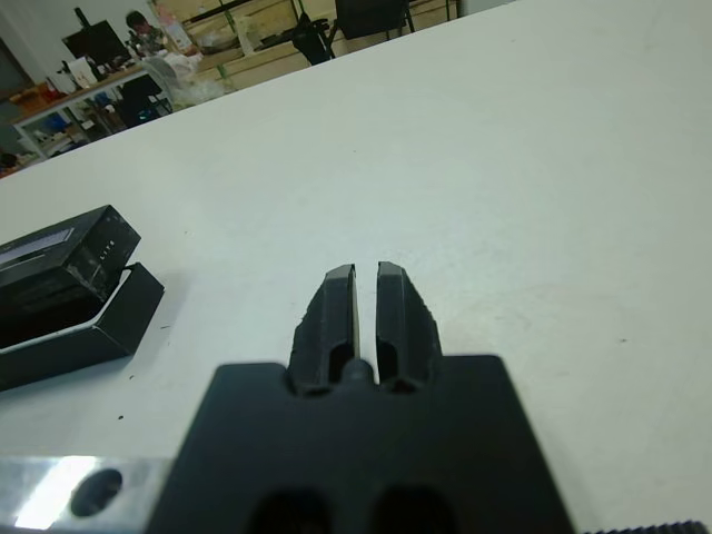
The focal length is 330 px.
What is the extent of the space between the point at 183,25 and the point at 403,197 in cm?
366.8

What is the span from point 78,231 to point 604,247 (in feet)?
0.802

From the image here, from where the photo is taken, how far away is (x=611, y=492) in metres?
0.080

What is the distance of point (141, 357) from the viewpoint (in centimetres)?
15.9

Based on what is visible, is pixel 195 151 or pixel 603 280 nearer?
pixel 603 280

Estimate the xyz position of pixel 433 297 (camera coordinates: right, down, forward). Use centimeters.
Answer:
(2.8, 0.5, 13.9)

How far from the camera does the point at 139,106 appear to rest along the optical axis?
3403 mm

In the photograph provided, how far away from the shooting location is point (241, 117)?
447mm

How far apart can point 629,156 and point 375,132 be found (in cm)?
18.3

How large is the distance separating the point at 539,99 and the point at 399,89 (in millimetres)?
157

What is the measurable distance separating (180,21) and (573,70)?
362.4cm

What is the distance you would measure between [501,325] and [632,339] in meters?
0.039

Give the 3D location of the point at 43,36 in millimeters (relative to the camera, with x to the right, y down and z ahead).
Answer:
(-3544, -2728, 3374)

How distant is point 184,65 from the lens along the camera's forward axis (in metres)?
2.544

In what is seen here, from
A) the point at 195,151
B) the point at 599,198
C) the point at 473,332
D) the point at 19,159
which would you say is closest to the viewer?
the point at 473,332

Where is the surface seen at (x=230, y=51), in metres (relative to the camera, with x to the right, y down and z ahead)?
(-1.115, -1.903, 2.670)

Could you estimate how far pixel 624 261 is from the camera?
0.127 m

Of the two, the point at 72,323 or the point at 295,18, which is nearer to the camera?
the point at 72,323

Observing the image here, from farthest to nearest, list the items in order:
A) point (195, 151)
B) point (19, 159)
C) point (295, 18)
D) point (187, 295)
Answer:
1. point (19, 159)
2. point (295, 18)
3. point (195, 151)
4. point (187, 295)

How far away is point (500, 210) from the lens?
0.549 feet

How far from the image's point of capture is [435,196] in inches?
7.57

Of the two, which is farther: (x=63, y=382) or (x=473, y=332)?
(x=63, y=382)

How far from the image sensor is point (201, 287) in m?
0.189
